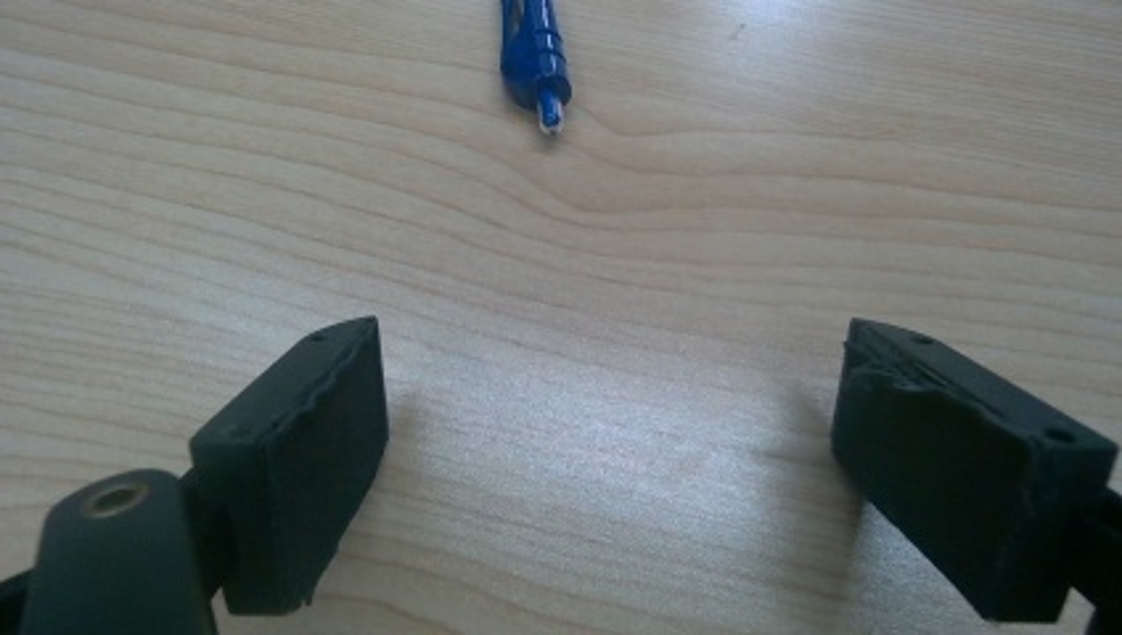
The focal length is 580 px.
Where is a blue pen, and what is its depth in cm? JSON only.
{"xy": [535, 72], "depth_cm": 13.7}
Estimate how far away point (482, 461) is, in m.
0.10
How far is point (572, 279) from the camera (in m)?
0.12
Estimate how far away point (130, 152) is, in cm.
13.6
